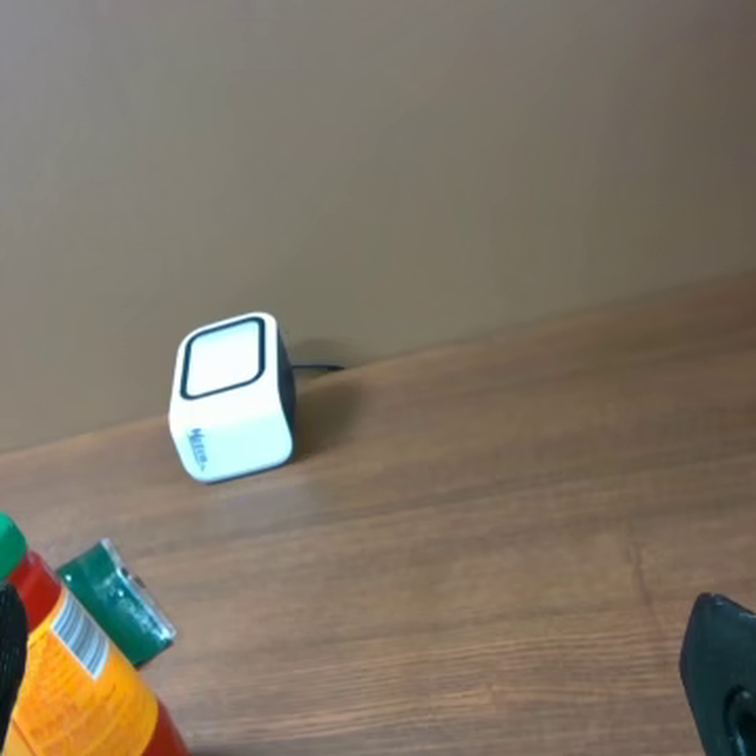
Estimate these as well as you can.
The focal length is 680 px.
If a ripple spread out evenly in all directions from the camera, which object would it pass first, the barcode or the green packet at (101, 580)? -> the barcode
If you stood behind the camera looking the way it points, which hand would be on the side of the barcode: right or left? -> left
